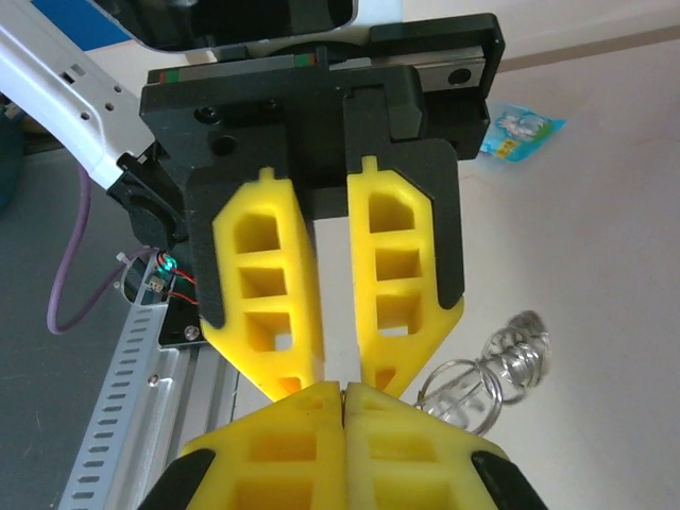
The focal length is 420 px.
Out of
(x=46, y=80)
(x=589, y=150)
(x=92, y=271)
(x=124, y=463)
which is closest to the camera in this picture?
(x=46, y=80)

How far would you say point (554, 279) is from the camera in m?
0.35

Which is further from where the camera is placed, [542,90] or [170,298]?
[542,90]

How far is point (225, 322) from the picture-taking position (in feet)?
0.33

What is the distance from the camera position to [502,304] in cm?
34.2

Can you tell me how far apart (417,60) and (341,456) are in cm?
10.2

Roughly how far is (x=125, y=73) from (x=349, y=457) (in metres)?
0.68

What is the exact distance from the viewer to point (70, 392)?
37.7 centimetres

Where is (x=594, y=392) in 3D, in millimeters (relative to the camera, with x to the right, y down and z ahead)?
(177, 95, 286)

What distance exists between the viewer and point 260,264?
3.98 inches

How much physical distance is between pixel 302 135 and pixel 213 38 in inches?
1.28

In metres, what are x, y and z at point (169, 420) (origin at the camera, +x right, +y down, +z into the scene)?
(-0.138, 0.136, 0.341)

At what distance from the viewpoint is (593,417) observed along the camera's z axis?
0.908 feet

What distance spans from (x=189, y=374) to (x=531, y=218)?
0.34 metres

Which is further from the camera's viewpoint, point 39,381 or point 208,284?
point 39,381

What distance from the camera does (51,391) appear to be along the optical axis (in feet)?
1.25

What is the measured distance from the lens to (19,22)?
0.28 meters
